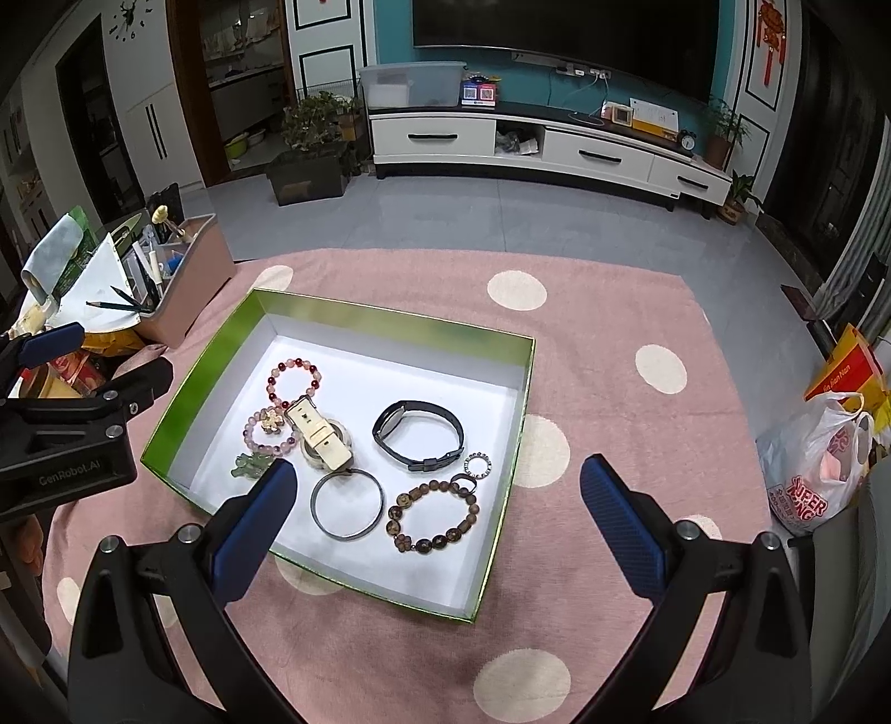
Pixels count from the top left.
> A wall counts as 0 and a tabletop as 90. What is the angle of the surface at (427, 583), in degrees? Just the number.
89
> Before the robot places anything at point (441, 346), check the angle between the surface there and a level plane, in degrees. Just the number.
87
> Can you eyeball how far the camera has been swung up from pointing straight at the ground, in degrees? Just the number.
37
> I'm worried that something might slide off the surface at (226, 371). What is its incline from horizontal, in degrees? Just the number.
88
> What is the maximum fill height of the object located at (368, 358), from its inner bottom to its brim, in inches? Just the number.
3
